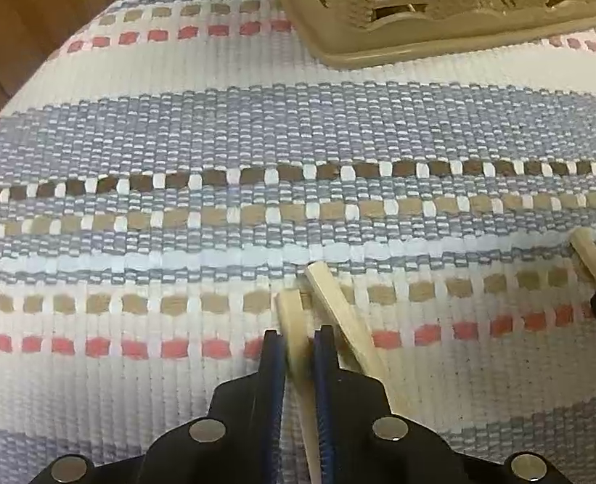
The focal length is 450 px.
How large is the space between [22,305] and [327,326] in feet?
0.342

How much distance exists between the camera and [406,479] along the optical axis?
66 mm

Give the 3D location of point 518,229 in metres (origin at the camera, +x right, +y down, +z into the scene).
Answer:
(0.078, -0.004, 0.144)

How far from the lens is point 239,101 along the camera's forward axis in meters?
0.157

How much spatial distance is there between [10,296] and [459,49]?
0.198m

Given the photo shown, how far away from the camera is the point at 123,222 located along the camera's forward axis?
0.143m

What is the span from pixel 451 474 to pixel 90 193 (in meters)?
0.140

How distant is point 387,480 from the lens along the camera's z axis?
72mm

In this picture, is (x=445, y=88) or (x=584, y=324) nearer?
(x=584, y=324)

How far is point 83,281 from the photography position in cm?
13.6

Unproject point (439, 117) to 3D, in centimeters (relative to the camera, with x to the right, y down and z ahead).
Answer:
(5.3, -4.6, 15.7)

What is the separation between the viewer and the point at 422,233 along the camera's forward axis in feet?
0.469

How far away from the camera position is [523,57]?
16.8 cm

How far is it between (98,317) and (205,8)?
134 mm

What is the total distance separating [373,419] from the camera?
0.284 ft

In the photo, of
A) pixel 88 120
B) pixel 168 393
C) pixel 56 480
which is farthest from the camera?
pixel 88 120

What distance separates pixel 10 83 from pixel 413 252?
375mm

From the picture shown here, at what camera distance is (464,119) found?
0.157 metres

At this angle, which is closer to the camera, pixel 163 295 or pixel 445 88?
pixel 163 295

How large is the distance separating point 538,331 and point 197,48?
166 mm

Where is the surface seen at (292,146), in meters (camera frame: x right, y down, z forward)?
(-0.002, -0.033, 0.152)

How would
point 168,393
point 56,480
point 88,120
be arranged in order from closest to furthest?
1. point 56,480
2. point 168,393
3. point 88,120

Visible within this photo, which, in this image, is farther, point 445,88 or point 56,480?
point 445,88
